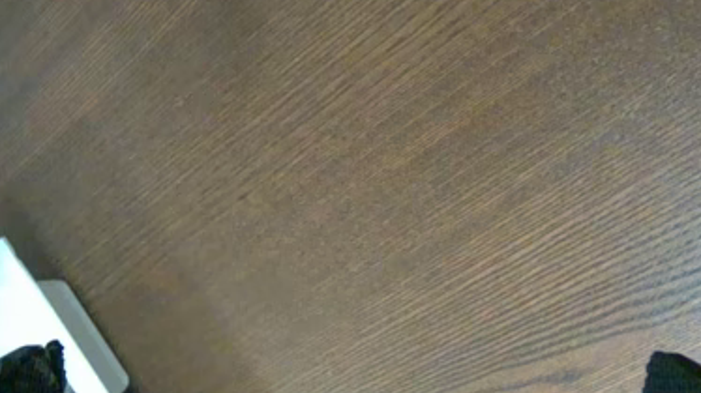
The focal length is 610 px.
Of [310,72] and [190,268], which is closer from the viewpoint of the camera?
[310,72]

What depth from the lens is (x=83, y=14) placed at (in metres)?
0.360

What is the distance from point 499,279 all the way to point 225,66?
0.185 meters

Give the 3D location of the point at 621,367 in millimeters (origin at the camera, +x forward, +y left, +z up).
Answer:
(294, -129, -81)

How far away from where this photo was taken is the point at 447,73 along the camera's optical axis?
11.73 inches

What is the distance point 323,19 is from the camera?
1.028 feet

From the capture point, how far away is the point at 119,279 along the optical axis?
379 millimetres

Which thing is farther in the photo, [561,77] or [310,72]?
[310,72]

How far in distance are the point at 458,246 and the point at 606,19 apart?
0.420 ft

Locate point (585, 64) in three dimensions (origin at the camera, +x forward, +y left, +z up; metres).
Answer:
(0.277, -0.109, 0.061)

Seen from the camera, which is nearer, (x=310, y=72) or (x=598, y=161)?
(x=598, y=161)

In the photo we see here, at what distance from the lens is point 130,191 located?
367 mm

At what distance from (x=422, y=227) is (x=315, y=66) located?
0.332 feet

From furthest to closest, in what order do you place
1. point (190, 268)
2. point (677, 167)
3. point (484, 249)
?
point (190, 268) > point (484, 249) > point (677, 167)

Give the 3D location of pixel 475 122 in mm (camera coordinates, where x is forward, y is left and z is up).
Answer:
(297, -61, 37)

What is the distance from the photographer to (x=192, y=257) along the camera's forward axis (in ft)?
1.181

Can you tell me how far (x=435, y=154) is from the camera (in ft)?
1.003

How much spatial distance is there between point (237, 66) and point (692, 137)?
0.751ft

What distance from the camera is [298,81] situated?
0.323m

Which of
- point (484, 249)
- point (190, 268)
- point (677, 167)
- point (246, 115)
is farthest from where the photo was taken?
point (190, 268)

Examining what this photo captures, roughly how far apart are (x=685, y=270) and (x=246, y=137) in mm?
228

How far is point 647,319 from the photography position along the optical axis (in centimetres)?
28.7
